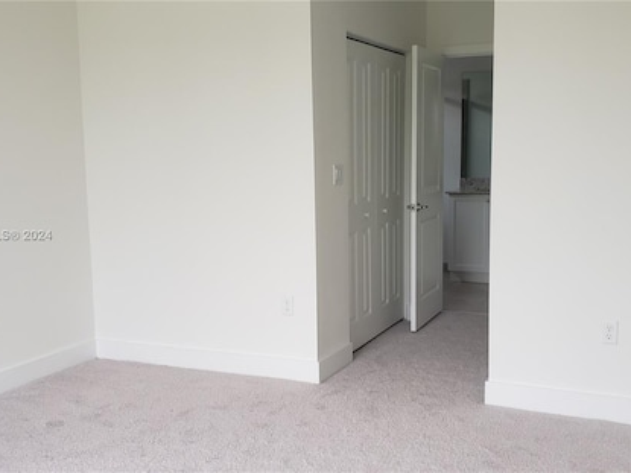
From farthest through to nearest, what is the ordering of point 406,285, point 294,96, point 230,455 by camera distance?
point 406,285 > point 294,96 > point 230,455

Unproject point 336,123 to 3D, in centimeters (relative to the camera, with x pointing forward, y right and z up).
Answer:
(386, 12, 60)

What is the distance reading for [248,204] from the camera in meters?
3.83

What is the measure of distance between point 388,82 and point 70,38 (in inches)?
75.3

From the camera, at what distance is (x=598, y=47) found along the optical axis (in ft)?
9.86

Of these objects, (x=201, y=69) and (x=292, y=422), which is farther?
(x=201, y=69)

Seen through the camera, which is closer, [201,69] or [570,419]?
[570,419]

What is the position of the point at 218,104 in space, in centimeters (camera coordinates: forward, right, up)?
(382, -51, 70)

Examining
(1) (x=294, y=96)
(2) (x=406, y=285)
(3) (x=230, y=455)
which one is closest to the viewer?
(3) (x=230, y=455)

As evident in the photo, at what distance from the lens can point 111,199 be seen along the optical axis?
4.17m

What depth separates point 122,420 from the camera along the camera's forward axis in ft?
10.8

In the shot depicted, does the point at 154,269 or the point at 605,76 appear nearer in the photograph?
the point at 605,76

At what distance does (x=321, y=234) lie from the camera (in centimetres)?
376

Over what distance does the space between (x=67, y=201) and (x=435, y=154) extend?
8.09 ft

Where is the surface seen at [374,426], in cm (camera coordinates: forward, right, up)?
(316, 26, -84)

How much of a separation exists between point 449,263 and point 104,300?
3.52 metres

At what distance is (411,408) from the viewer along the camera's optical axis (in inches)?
133

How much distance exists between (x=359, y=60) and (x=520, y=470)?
2.47 m

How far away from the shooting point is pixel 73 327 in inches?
165

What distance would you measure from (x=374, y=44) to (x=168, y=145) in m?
1.42

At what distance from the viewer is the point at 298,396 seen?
356cm

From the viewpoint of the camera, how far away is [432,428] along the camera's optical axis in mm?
3123

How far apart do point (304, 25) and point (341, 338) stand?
1706 mm
